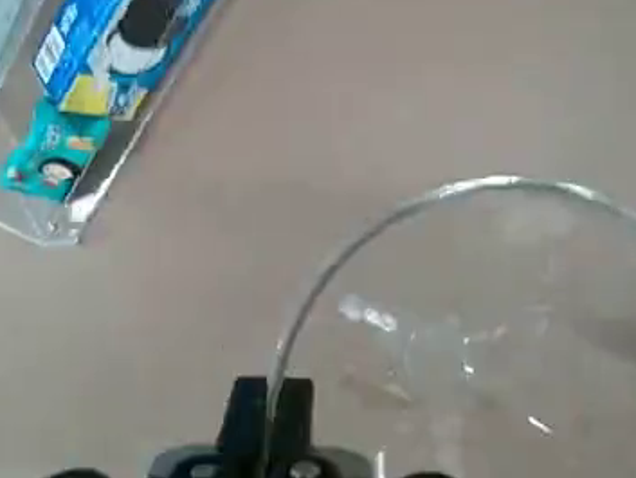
**For this image, determine the depth of the funnel at (525, 370).**
Around 0.186m.

**The surface at (453, 60) from the funnel at (525, 370), distance?**
I get 0.243m.

**Camera-to-surface at (440, 65) range?**
About 0.392m.

